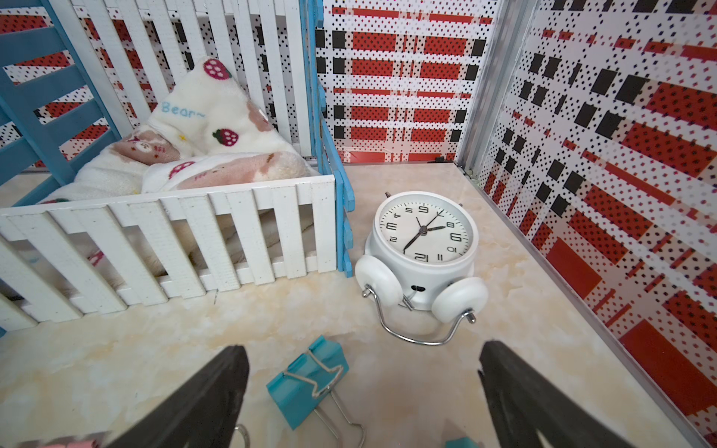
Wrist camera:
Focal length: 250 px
By how much, and which way, is the white alarm clock @ (414, 266) off to the side of the gripper? Use cm. No need to be exact. Reply in plain English.
4 centimeters right, roughly.
Determine how far the end effector tips are from the teal binder clip @ (312, 375). Use cm. No need to be exact. Reply in plain English.
Close to 10 centimeters.
Along the approach axis only, how far from the fingertips to the white alarm clock @ (414, 266)? Use cm. No need to be exact. Reply in plain English.
Still 11 centimeters.
